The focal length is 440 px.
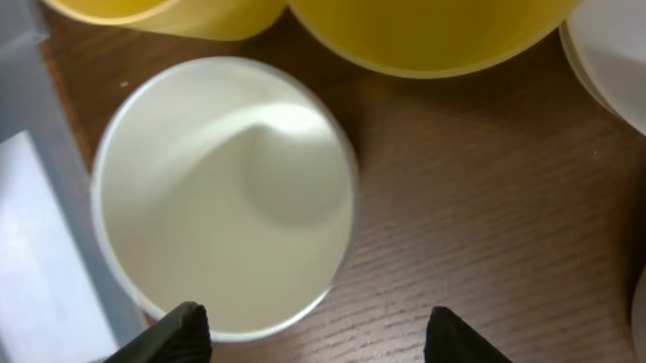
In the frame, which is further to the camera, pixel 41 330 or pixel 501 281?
pixel 41 330

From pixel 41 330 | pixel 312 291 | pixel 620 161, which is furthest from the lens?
pixel 41 330

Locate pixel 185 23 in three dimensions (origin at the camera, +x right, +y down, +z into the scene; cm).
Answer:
(-4.2, -4.8, 13.2)

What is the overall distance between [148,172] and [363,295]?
0.363ft

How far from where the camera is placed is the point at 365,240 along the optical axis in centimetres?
19.5

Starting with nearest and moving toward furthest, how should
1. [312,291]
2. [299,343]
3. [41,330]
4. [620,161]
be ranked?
[312,291] → [620,161] → [299,343] → [41,330]

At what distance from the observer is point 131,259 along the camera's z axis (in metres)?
0.126

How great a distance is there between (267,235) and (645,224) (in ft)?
0.491

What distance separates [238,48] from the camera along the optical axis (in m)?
0.198

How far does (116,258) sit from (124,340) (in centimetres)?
12.4

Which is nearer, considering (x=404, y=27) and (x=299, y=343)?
(x=404, y=27)

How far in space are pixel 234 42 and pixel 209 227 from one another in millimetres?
87

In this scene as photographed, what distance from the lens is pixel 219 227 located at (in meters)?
0.169

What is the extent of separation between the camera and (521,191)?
180 mm

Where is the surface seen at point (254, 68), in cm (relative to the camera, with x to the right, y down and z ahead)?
(-1.8, -2.9, 11.5)

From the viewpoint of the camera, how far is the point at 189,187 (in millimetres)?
152

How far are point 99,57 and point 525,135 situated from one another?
0.199 metres

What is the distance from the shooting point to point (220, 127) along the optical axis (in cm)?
16.3

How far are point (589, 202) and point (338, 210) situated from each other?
10.0 cm

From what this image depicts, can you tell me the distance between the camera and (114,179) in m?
0.125

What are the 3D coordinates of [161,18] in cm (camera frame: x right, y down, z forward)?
(-4.4, -4.5, 12.0)

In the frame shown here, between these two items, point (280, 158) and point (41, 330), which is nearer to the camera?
point (280, 158)

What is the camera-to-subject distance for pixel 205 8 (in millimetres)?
127
